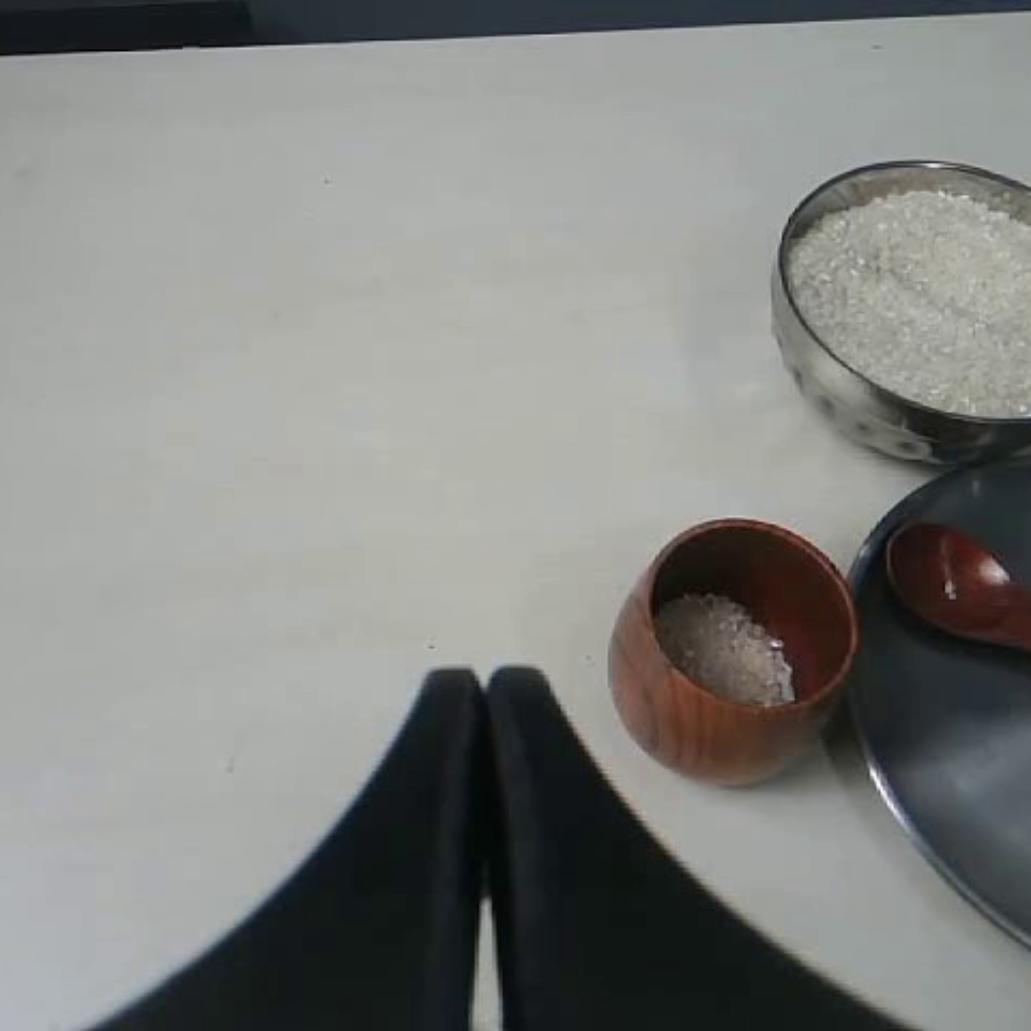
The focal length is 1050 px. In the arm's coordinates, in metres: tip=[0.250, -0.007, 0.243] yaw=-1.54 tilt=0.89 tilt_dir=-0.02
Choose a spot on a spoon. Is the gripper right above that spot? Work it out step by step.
Spoon: at (950, 581)
Where the gripper would land: (426, 971)
Error right in the image ≈ 0.199 m
Error up in the image ≈ 0.137 m
Image right, in the arm's axes = (cos(yaw), sin(yaw)) = (cos(-1.54), sin(-1.54)) = (0.031, -1.000)
Image up, in the arm's axes = (-sin(yaw), cos(yaw)) = (1.000, 0.031)
Move = error right · image right + error up · image up = 0.199 · (0.031, -1.000) + 0.137 · (1.000, 0.031) = (0.143, -0.195) m
Goal = tip + move = (0.250, -0.007) + (0.143, -0.195) = (0.393, -0.202) m
Length of the move = √(0.143² + (-0.195)²) = 0.242 m
Lined up (within 0.02 m)? 0.242 ≥ 0.02, so no
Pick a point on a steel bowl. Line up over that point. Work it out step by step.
Steel bowl: at (901, 428)
Where the gripper would land: (426, 971)
Error right in the image ≈ 0.175 m
Error up in the image ≈ 0.183 m
Image right, in the arm's axes = (cos(yaw), sin(yaw)) = (cos(-1.54), sin(-1.54)) = (0.031, -1.000)
Image up, in the arm's axes = (-sin(yaw), cos(yaw)) = (1.000, 0.031)
Move = error right · image right + error up · image up = 0.175 · (0.031, -1.000) + 0.183 · (1.000, 0.031) = (0.188, -0.169) m
Goal = tip + move = (0.250, -0.007) + (0.188, -0.169) = (0.438, -0.176) m
Length of the move = √(0.188² + (-0.169)²) = 0.253 m
Lined up to begin with (within 0.02 m)? 0.253 ≥ 0.02, so no
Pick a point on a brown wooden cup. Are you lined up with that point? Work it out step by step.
Brown wooden cup: at (716, 739)
Where the gripper would land: (426, 971)
Error right in the image ≈ 0.086 m
Error up in the image ≈ 0.059 m
Image right, in the arm's axes = (cos(yaw), sin(yaw)) = (cos(-1.54), sin(-1.54)) = (0.031, -1.000)
Image up, in the arm's axes = (-sin(yaw), cos(yaw)) = (1.000, 0.031)
Move = error right · image right + error up · image up = 0.086 · (0.031, -1.000) + 0.059 · (1.000, 0.031) = (0.062, -0.084) m
Goal = tip + move = (0.250, -0.007) + (0.062, -0.084) = (0.312, -0.091) m
Length of the move = √(0.062² + (-0.084)²) = 0.104 m
Lined up (within 0.02 m)? 0.104 ≥ 0.02, so no
